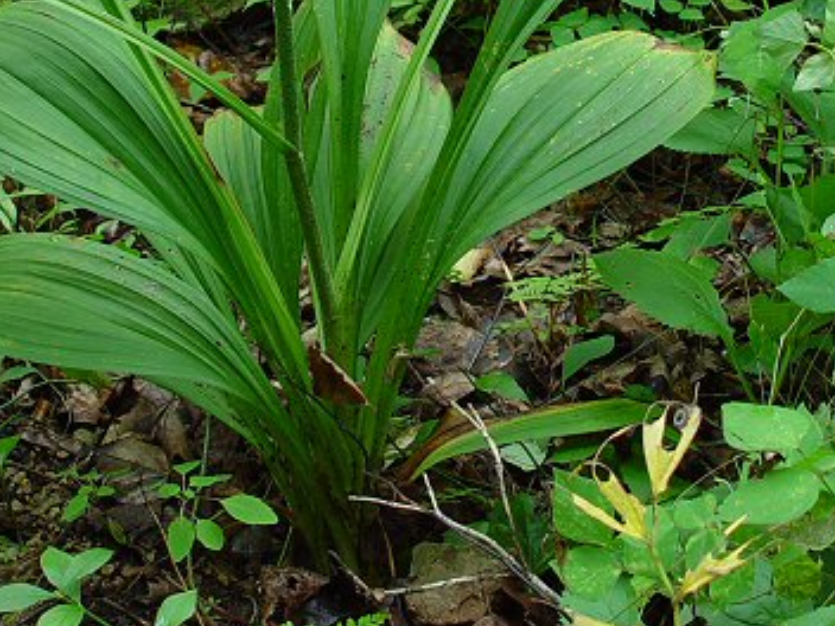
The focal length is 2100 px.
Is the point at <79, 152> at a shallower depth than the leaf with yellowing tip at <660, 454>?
no

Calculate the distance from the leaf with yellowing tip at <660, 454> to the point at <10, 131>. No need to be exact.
42 cm

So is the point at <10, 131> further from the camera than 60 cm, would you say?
yes

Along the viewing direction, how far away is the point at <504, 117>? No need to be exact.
125 cm

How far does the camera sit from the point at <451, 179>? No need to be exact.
122 cm

